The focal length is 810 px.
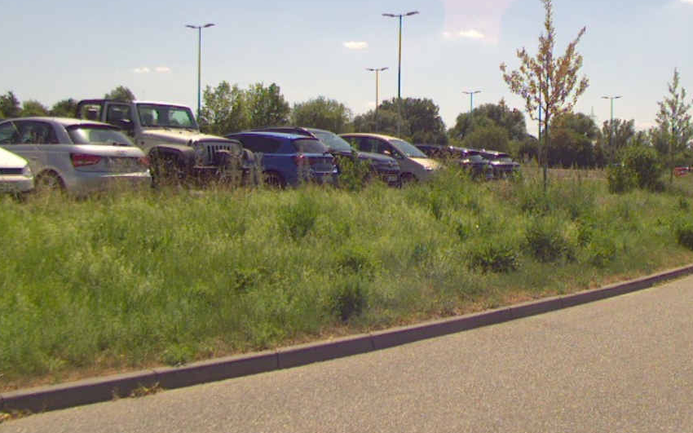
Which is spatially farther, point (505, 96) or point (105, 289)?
point (505, 96)

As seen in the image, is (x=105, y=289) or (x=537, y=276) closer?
(x=105, y=289)

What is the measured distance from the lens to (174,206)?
10834 mm

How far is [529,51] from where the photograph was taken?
58.0 feet

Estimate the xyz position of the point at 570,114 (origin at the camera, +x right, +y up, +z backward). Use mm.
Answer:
(4876, 2142, -17270)

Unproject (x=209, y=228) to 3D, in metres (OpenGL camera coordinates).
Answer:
(-1.58, -0.13, -9.57)

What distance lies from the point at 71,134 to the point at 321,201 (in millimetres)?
3851

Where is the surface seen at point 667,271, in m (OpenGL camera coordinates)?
(4.51, -0.75, -11.20)

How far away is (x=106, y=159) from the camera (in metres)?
12.2

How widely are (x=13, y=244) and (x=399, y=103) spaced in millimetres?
44861

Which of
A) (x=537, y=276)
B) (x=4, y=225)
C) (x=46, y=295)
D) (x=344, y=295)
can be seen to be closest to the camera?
(x=46, y=295)

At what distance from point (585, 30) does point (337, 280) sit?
37.7 feet

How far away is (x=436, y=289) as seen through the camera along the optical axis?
28.5 feet

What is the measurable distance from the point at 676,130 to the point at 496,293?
24168mm

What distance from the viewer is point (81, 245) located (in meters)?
8.29

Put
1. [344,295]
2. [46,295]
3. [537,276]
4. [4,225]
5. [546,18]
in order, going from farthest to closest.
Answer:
[546,18]
[537,276]
[4,225]
[344,295]
[46,295]

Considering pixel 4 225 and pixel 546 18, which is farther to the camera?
pixel 546 18

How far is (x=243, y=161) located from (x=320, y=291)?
7.79m

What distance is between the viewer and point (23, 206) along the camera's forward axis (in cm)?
974

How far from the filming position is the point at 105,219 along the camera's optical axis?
30.0 feet

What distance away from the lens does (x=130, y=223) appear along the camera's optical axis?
9.06 meters

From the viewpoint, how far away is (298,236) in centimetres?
988

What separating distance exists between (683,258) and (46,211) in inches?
361
